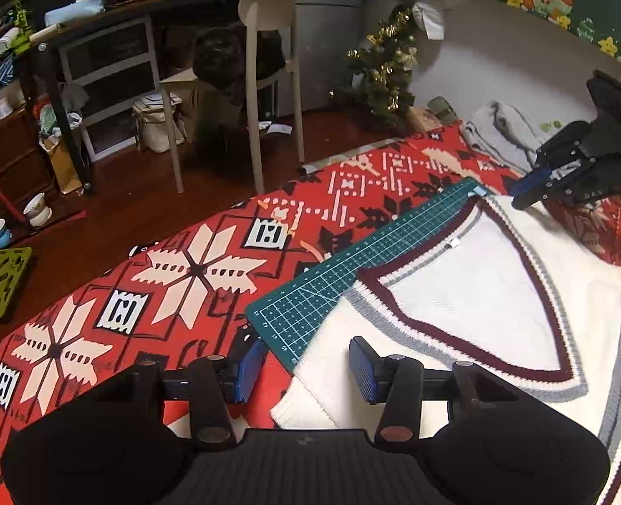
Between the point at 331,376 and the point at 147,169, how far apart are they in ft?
4.331

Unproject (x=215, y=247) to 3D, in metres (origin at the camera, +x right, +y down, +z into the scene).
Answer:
(-0.073, -0.004, 0.231)

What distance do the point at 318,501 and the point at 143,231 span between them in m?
1.073

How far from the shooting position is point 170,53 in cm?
112.8

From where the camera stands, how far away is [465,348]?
0.174 meters

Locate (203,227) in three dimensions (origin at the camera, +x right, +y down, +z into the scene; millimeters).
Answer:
(-88, -22, 245)

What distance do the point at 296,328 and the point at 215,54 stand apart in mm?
703

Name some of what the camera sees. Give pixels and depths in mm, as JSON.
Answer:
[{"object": "white vest", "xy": [453, 310], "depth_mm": 194}, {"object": "green mat", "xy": [349, 264], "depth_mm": 226}]

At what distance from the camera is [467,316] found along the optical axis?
19.1 cm

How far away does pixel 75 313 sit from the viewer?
0.179 meters

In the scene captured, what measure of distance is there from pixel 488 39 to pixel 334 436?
4.740 ft

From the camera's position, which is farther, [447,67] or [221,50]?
[447,67]

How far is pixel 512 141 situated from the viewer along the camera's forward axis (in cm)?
38.0

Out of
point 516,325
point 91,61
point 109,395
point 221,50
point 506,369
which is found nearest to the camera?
point 109,395

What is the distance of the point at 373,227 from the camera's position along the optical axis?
0.257m

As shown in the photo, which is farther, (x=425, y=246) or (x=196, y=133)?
(x=196, y=133)

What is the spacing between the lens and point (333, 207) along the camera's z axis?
0.273 meters

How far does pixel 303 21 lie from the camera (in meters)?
1.115
